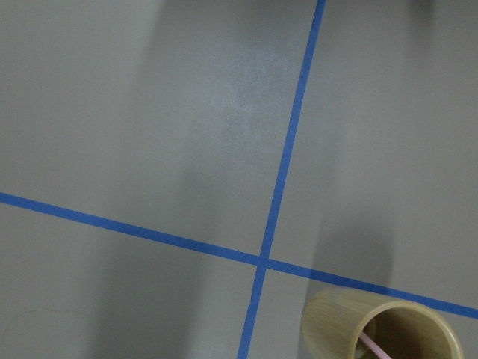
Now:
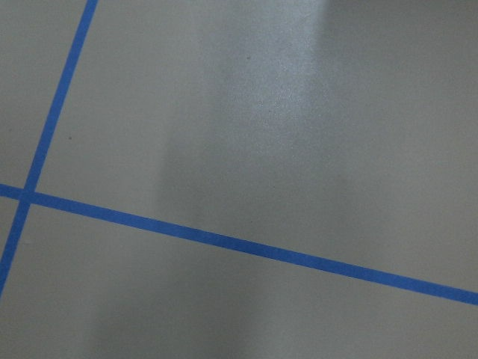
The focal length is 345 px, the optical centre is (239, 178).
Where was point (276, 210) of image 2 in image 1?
[97, 186]
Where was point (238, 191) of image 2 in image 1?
[67, 170]
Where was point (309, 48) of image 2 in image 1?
[139, 60]
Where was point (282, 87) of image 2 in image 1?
[114, 90]
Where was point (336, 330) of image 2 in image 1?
[135, 283]
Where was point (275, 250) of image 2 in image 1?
[93, 218]
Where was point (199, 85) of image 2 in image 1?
[45, 85]
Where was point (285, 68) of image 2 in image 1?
[118, 75]
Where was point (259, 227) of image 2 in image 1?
[81, 199]
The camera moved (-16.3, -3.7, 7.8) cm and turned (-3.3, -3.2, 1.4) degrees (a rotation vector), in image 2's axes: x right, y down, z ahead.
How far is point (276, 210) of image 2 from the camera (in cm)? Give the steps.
Same point in image 1: (97, 186)
Lens distortion: small
Without the rotation = (97, 186) rotated by (3.3, 3.2, -1.4) degrees = (119, 169)
Parallax in x = 119 - 276 = -157 px
Pixels from centre = 119 - 239 = -120 px
Depth = (focal length * move right - pixels from centre * move ahead) / parallax = (345 * (-16.3) - (-120) * 7.8) / (-157) = (-5623.5 - (-936)) / (-157) = -4687.5 / (-157) = 29.9 cm
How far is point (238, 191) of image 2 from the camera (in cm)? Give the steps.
Same point in image 1: (67, 170)
Lens distortion: small
Without the rotation = (67, 170) rotated by (3.3, 3.2, -1.4) degrees = (90, 154)
Parallax in x = 90 - 238 = -148 px
Pixels from centre = 90 - 239 = -149 px
Depth = (focal length * move right - pixels from centre * move ahead) / parallax = (345 * (-16.3) - (-149) * 7.8) / (-148) = (-5623.5 - (-1162.2)) / (-148) = -4461.3 / (-148) = 30.1 cm
